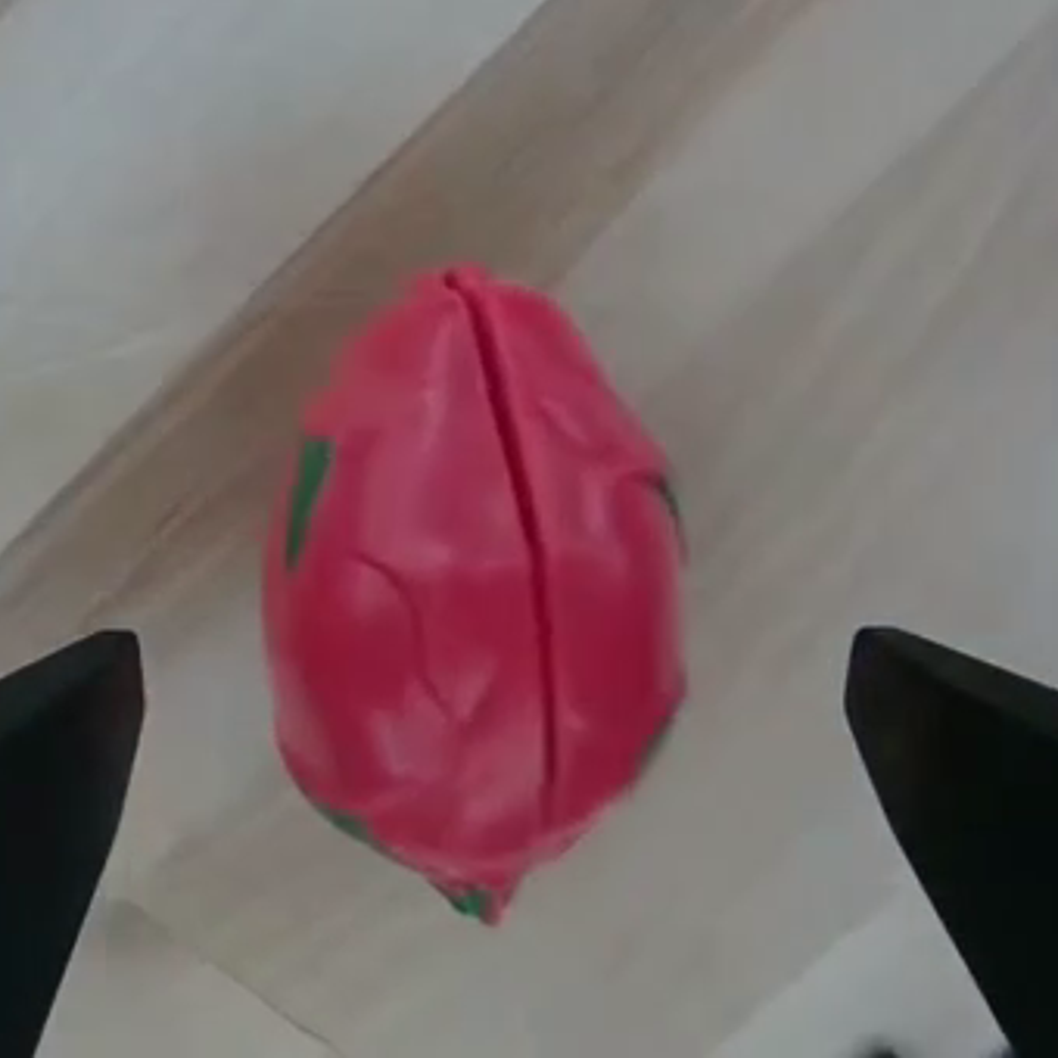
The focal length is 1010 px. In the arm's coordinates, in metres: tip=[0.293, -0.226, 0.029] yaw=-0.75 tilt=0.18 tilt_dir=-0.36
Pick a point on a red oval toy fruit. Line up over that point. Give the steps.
Red oval toy fruit: at (477, 527)
Going straight down, the gripper lands at: (506, 684)
Offset right in the picture ≈ -0.005 m
Offset up in the picture ≈ 0.020 m
Picture right, in the arm's axes = (cos(yaw), sin(yaw)) = (cos(-0.75), sin(-0.75)) = (0.732, -0.682)
Picture up, in the arm's axes = (-sin(yaw), cos(yaw)) = (0.682, 0.732)
Move = offset right * picture right + offset up * picture up = -0.005 * (0.732, -0.682) + 0.020 * (0.682, 0.732) = (0.010, 0.018) m
Goal = tip + move = (0.293, -0.226) + (0.010, 0.018) = (0.303, -0.208) m
Distance to move = sqrt(0.010^2 + 0.018^2) = 0.021 m
Already lined up (within 0.02 m)? 0.021 >= 0.02, so no
